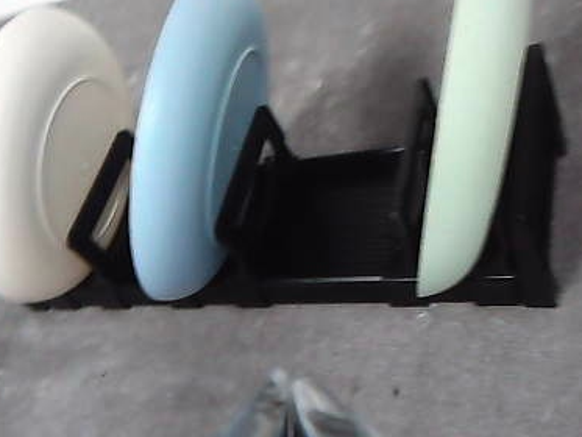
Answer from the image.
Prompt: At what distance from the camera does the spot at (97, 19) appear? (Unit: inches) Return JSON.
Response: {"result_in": 33.3}

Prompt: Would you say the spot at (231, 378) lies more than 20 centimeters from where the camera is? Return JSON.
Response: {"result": true}

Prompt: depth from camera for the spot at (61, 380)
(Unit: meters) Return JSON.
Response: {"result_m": 0.504}

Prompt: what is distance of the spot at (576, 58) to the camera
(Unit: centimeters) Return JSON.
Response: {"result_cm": 47.1}

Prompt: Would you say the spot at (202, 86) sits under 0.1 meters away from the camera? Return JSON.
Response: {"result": false}

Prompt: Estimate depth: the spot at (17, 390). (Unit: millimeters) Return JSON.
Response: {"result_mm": 516}

